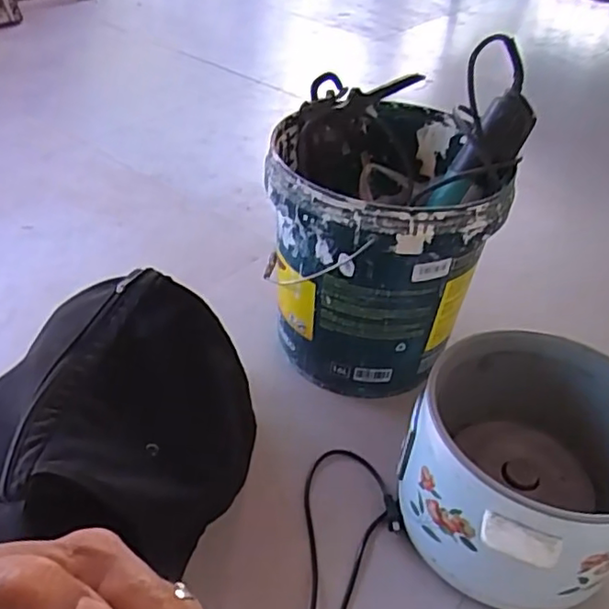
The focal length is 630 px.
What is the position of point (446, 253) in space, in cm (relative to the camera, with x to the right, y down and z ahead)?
(16.1, -5.8, 71.8)

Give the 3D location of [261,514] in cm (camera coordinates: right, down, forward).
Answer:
(-5.0, 24.3, 71.1)

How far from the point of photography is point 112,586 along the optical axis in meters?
0.212

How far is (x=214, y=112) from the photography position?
1545 mm

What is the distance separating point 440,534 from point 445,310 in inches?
11.22

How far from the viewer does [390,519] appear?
70.9 centimetres

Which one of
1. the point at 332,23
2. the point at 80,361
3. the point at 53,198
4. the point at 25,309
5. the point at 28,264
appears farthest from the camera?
the point at 332,23

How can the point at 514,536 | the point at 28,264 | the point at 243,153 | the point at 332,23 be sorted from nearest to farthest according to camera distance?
the point at 514,536, the point at 28,264, the point at 243,153, the point at 332,23

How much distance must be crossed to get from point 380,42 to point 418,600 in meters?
1.784

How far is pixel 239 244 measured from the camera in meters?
1.149

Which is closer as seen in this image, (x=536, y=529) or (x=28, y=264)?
(x=536, y=529)

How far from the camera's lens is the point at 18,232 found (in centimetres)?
114.9

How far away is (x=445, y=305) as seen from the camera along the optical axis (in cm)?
79.4

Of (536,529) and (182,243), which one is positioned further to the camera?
(182,243)

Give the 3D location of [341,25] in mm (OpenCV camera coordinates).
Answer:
(119, -913, 2117)

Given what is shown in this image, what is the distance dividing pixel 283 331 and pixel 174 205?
1.465 feet

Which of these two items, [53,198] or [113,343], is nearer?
[113,343]

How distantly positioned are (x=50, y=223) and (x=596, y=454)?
977 mm

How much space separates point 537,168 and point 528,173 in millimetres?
41

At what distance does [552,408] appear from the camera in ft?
2.299

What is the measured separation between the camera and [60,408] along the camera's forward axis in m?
0.601

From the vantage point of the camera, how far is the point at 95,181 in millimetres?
1276

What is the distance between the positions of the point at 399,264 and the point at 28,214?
790 millimetres
